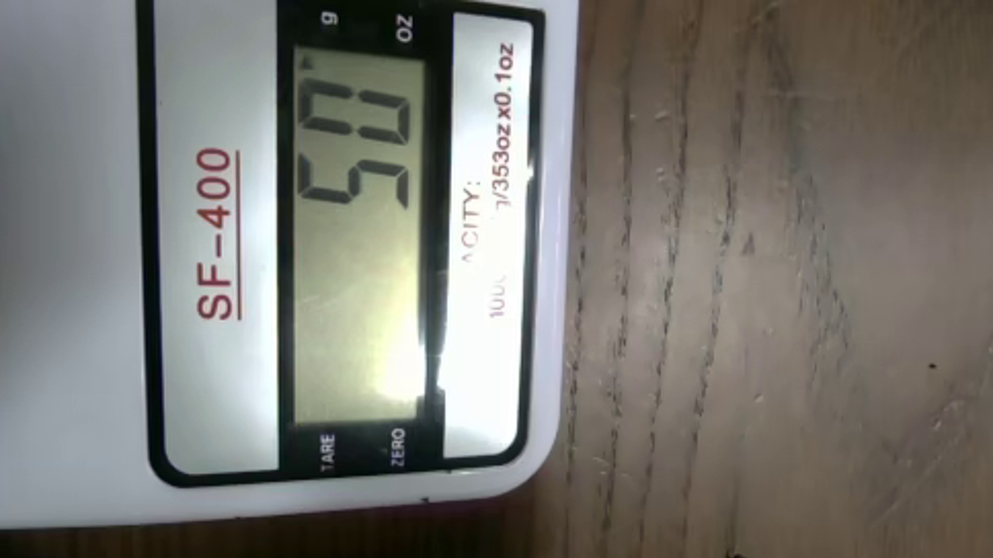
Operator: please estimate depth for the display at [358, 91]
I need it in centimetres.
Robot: Around 9.2 cm.
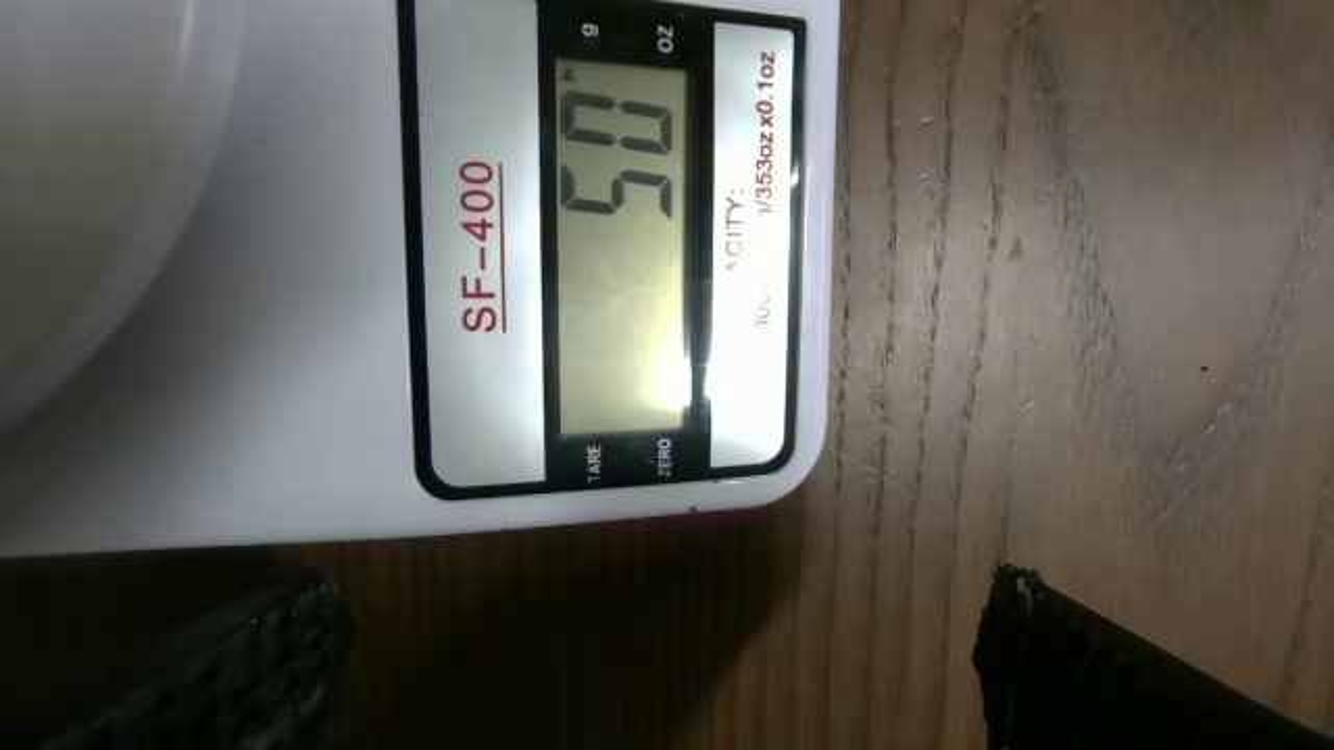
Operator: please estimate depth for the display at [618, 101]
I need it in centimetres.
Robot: Around 9.3 cm.
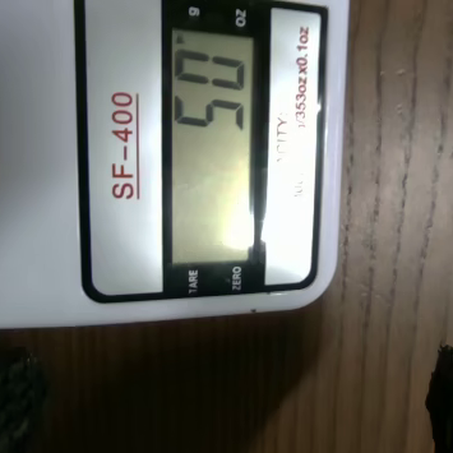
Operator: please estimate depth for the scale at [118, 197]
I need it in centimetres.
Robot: Around 9.0 cm.
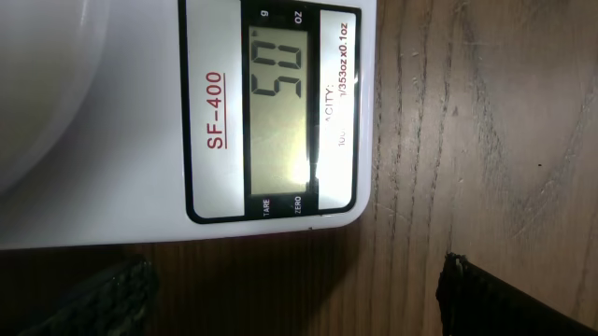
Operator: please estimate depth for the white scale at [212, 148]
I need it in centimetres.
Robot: Around 9.1 cm.
